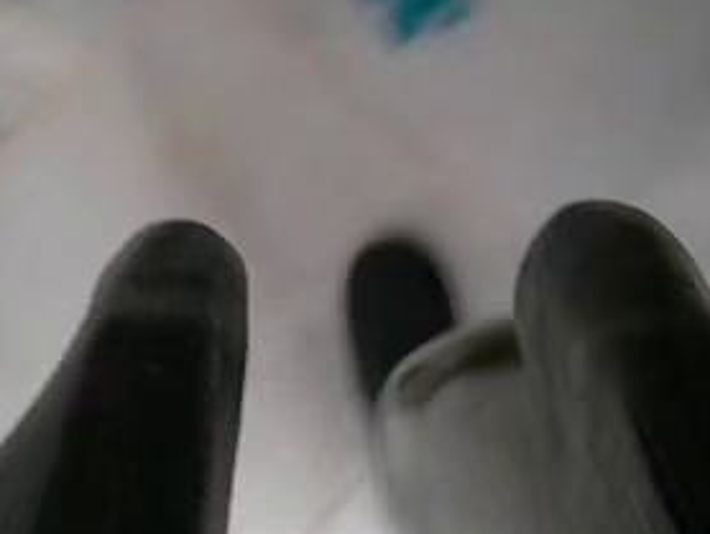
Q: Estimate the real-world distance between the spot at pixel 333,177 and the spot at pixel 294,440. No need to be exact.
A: About 16 cm
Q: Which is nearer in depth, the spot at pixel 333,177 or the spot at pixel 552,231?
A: The spot at pixel 552,231
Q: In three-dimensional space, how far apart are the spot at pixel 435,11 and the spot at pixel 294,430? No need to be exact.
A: About 26 cm
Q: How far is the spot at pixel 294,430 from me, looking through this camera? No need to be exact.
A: About 64 cm
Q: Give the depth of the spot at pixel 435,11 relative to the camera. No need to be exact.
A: About 61 cm
